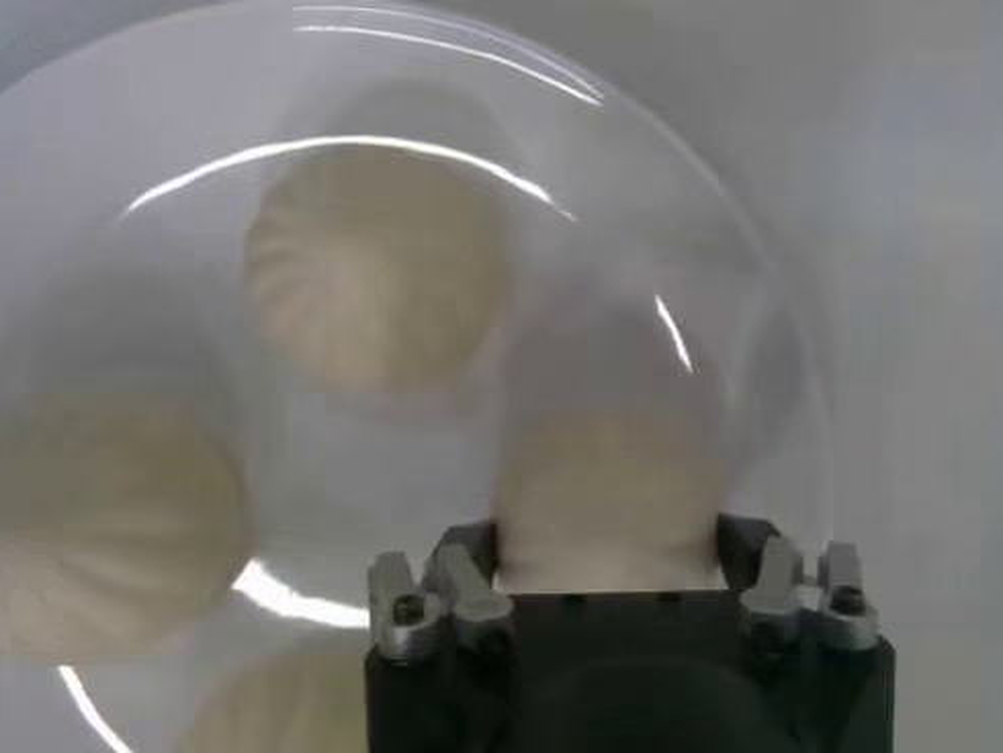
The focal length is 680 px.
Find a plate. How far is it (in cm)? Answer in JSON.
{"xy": [103, 176], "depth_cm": 21.3}
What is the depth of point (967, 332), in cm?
26.4
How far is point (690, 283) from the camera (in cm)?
24.0
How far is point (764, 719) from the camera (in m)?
0.121
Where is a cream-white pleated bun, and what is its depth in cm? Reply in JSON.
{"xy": [93, 533], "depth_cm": 19.3}
